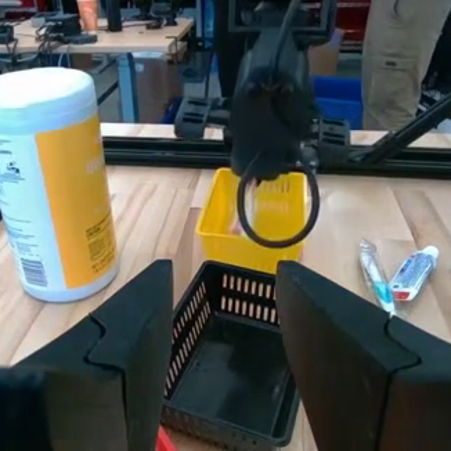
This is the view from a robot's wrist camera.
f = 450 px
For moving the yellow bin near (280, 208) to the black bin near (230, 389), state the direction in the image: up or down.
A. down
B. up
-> A.
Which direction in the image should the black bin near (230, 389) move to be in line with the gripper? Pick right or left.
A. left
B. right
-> A.
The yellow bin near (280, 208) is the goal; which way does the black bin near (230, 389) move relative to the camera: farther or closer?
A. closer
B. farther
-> B.
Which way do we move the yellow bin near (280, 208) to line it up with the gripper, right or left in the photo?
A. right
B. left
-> B.
